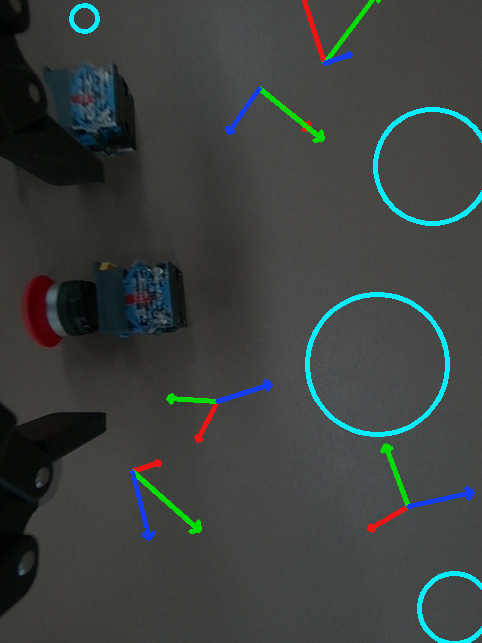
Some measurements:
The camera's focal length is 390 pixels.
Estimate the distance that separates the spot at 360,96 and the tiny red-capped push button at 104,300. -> approx. 6.9 inches
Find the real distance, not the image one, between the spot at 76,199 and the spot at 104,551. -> approx. 8.0 inches
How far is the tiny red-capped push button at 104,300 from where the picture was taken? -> approx. 7.7 inches
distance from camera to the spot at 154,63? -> approx. 8.9 inches
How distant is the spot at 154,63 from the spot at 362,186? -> approx. 5.5 inches
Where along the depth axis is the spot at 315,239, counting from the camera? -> approx. 8.3 inches
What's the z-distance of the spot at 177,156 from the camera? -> approx. 8.7 inches
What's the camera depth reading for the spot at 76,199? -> approx. 9.0 inches
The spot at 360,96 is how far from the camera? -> approx. 8.2 inches
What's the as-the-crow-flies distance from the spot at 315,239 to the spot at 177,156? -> approx. 3.7 inches
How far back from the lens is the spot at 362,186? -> approx. 8.2 inches
